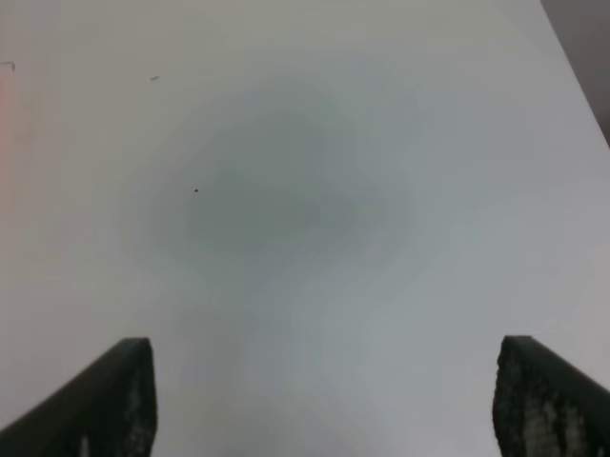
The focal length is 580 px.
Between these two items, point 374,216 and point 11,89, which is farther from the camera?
point 11,89

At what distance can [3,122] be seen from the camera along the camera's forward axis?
46.6 cm

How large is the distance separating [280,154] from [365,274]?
11.9 centimetres

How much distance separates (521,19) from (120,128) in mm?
357

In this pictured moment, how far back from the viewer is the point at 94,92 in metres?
0.48

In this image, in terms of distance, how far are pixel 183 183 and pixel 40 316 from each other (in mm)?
133

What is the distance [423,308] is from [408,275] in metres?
0.03

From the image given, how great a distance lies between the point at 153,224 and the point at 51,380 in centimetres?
32.8

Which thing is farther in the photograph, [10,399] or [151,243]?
[151,243]

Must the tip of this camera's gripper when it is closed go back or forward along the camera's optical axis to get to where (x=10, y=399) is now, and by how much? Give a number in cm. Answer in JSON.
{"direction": "back", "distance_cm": 2.9}

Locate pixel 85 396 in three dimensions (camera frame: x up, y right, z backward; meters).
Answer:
(-0.031, -0.041, -0.107)

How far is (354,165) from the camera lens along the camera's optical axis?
1.448 ft

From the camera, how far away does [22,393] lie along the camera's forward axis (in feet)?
0.30

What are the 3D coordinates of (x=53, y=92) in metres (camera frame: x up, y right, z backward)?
(0.112, -0.208, -0.481)

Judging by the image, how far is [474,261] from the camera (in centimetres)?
40.0

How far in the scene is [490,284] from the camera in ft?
1.28

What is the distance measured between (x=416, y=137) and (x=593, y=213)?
0.451 ft

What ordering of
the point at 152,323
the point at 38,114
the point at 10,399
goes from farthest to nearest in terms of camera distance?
the point at 38,114, the point at 152,323, the point at 10,399

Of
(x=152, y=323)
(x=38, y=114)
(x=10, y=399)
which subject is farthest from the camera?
(x=38, y=114)

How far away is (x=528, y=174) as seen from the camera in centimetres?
43.5

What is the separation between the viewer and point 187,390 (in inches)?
14.09

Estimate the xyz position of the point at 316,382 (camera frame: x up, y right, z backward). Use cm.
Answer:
(-9.5, 0.6, -35.9)

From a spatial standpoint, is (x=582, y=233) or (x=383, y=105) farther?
(x=383, y=105)

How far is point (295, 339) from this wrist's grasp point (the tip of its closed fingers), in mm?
257

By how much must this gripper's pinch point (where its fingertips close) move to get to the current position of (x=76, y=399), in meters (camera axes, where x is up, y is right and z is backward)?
(-0.001, -0.044, 0.015)

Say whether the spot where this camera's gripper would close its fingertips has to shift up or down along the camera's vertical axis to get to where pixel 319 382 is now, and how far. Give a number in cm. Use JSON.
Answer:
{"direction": "down", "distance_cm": 6.5}

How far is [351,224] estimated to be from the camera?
0.41 metres
